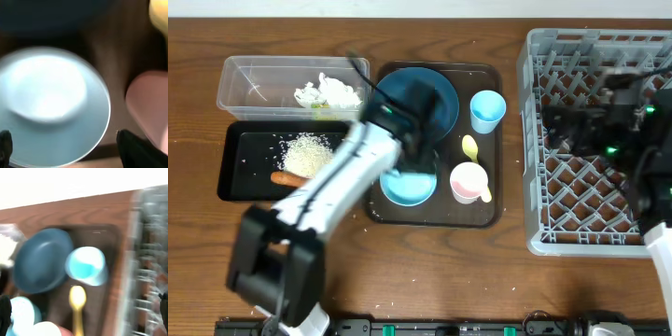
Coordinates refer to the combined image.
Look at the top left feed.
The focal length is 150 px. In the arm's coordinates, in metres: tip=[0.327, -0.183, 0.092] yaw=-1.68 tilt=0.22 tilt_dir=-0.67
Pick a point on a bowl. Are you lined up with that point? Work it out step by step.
Bowl: pixel (41, 102)
Going straight down, the gripper lands at: (53, 91)
Gap right in the image ≈ -0.015 m
Gap up in the image ≈ -0.015 m
Image right, in the arm's axes = (cos(yaw), sin(yaw)) = (cos(-1.68), sin(-1.68)) = (-0.109, -0.994)
Image up, in the arm's axes = (-sin(yaw), cos(yaw)) = (0.994, -0.109)
Move = gap right × image right + gap up × image up = -0.015 × (-0.109, -0.994) + (-0.015) × (0.994, -0.109) = (-0.013, 0.017) m
Goal = tip + move = (0.327, -0.183) + (-0.013, 0.017) = (0.314, -0.166) m
Distance to move = √((-0.013)² + 0.017²) = 0.021 m
Lined up (within 0.02 m)? 0.021 ≥ 0.02, so no
